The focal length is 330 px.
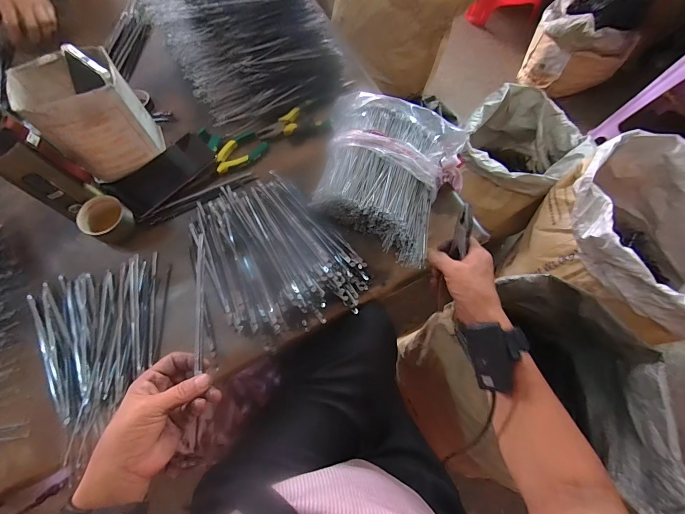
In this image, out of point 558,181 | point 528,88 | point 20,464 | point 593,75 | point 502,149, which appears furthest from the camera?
point 593,75

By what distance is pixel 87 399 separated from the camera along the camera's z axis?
41.0 centimetres

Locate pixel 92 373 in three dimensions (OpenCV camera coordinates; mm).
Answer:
(-318, 149, 426)

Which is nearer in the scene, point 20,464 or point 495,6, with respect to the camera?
point 20,464

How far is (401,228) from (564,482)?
323mm

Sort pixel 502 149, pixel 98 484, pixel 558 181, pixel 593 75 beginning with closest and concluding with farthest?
pixel 98 484
pixel 558 181
pixel 502 149
pixel 593 75

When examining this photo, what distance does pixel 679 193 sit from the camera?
27.42 inches

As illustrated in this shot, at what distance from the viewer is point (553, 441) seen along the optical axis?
323 mm

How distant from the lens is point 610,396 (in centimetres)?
63.4

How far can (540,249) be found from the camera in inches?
28.16

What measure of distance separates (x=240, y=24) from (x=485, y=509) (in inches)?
52.78

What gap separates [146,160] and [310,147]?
268 millimetres

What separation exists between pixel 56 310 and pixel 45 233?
0.145 meters

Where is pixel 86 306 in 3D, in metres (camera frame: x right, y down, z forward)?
(-0.366, 0.071, 0.478)

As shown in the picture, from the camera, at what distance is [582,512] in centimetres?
29.0

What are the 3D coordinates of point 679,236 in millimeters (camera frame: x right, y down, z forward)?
(754, -45, 749)

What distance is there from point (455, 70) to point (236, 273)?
151.6 centimetres

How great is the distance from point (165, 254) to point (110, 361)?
164 mm

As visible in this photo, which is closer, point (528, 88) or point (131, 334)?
point (131, 334)

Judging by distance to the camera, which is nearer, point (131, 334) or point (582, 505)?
point (582, 505)

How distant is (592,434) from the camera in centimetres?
64.3

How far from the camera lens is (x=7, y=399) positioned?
0.439 m

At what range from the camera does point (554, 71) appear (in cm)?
139.8
